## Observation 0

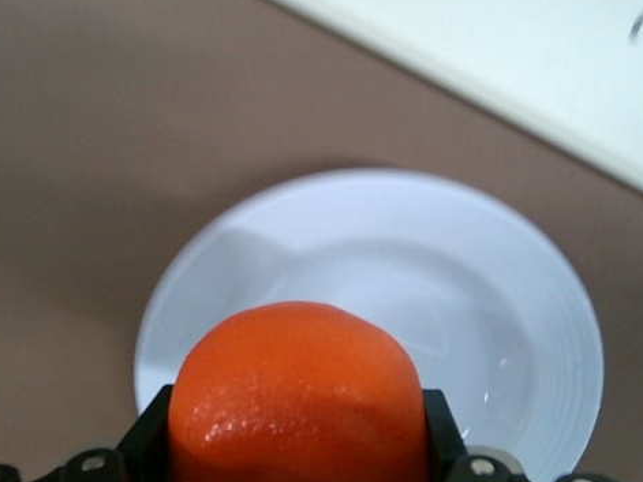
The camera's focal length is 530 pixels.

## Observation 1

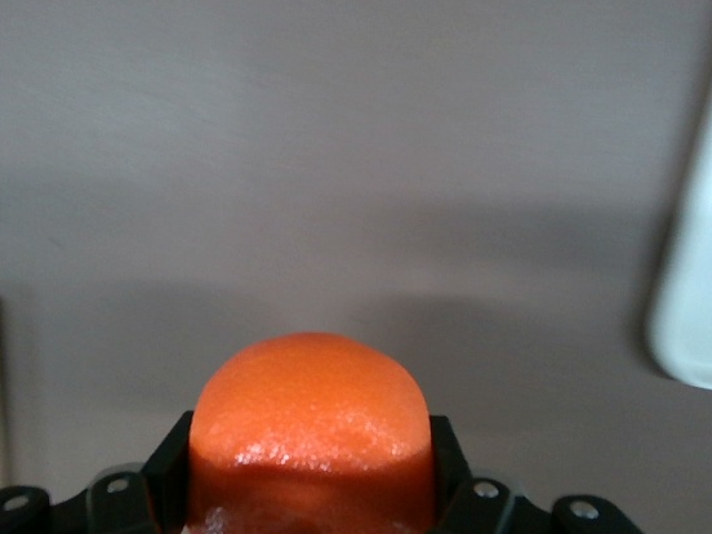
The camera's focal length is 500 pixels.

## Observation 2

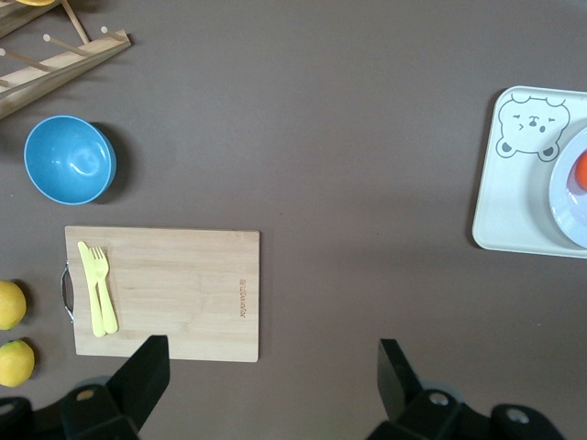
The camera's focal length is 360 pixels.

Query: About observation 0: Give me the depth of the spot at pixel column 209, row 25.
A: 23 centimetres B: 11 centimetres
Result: A: 23 centimetres
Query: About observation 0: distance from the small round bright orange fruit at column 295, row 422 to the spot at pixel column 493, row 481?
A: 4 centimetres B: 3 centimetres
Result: A: 4 centimetres
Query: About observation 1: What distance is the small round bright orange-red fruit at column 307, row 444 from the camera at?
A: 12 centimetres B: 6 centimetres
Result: A: 12 centimetres
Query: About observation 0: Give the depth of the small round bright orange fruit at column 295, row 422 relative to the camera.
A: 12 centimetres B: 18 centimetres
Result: A: 12 centimetres
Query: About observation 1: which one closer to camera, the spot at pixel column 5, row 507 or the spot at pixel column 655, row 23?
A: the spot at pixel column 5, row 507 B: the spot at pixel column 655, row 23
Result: A: the spot at pixel column 5, row 507
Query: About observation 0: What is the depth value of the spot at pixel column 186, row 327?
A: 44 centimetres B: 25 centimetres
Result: B: 25 centimetres
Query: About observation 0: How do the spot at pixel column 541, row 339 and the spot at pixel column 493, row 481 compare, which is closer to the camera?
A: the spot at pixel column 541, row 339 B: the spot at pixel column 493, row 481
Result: B: the spot at pixel column 493, row 481
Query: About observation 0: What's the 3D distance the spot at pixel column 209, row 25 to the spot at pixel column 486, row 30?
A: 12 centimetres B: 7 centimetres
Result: A: 12 centimetres
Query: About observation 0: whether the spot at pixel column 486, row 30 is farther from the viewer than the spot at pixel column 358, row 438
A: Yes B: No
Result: A: Yes
